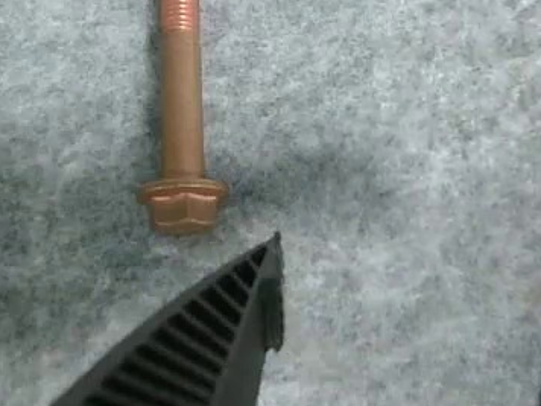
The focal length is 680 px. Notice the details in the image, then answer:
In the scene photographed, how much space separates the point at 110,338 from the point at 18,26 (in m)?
0.08

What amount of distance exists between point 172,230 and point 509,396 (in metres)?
0.09

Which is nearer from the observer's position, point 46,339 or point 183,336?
point 183,336

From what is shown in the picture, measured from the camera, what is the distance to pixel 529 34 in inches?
7.08

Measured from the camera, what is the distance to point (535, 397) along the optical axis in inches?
6.41

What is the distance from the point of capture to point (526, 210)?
0.562 ft

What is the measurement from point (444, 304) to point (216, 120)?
72 mm

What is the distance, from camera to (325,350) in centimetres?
16.2

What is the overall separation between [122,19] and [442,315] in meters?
0.11

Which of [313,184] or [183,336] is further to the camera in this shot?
[313,184]

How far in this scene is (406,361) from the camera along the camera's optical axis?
16.3 centimetres

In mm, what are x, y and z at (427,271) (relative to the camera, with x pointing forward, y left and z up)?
(167, -39, -17)

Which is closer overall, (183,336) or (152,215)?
(183,336)

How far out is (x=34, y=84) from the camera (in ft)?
0.55

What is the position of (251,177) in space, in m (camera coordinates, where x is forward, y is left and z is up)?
(0.168, 0.005, 0.006)

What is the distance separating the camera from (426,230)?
0.554 feet

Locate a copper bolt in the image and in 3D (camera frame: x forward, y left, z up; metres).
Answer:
[183,81], at (0.164, 0.021, 0.029)

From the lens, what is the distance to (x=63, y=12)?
0.17 m
